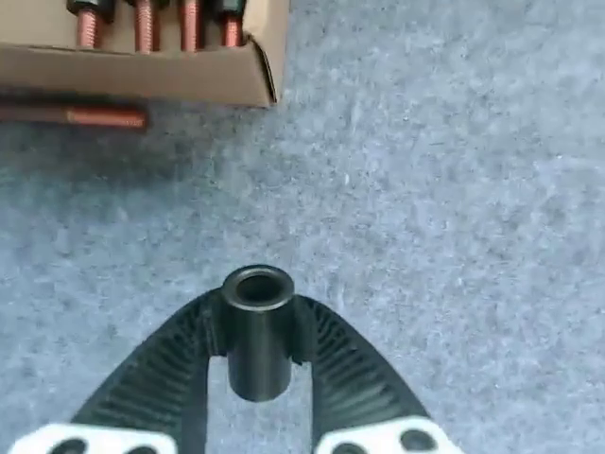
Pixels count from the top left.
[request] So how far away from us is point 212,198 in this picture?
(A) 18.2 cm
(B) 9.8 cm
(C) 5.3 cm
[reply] (A) 18.2 cm
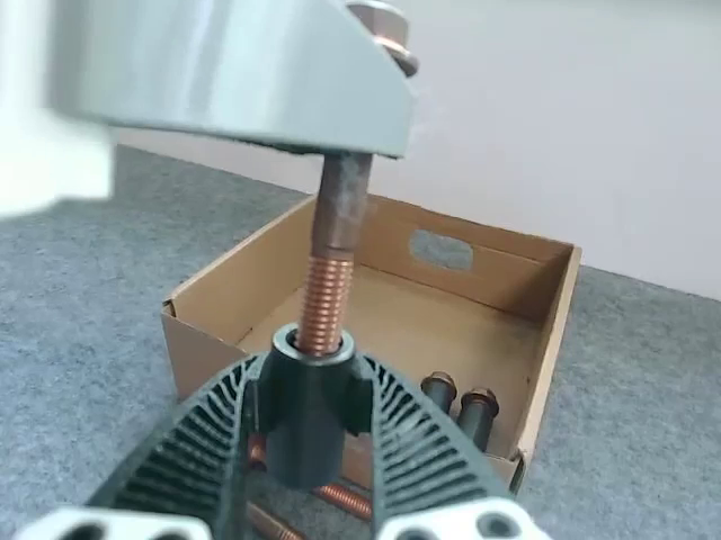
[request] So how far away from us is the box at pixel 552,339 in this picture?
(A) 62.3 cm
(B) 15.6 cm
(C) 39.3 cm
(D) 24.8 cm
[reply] (D) 24.8 cm
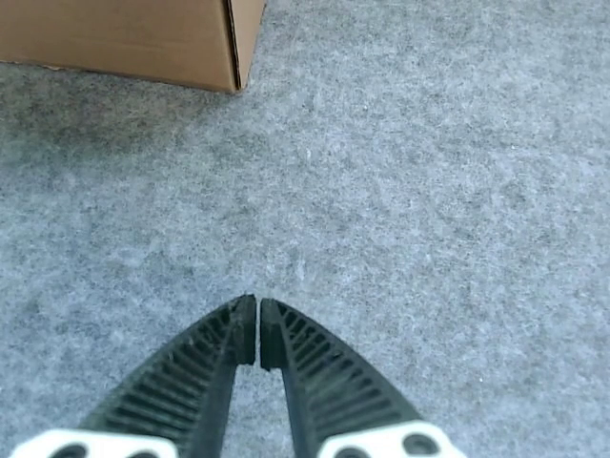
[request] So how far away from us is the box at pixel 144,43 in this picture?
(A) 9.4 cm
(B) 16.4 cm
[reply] (B) 16.4 cm
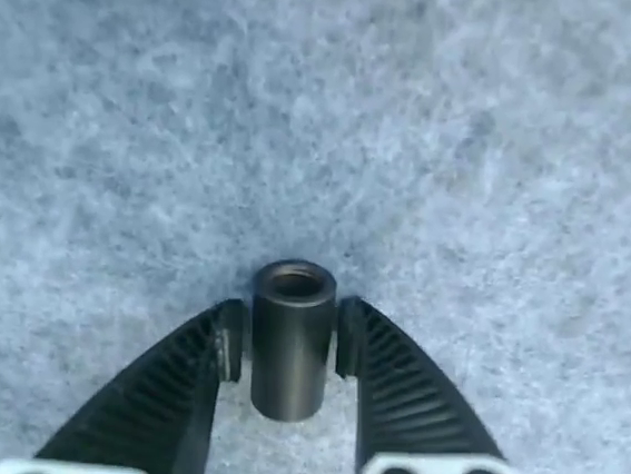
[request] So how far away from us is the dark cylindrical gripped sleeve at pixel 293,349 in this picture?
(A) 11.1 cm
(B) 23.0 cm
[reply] (A) 11.1 cm
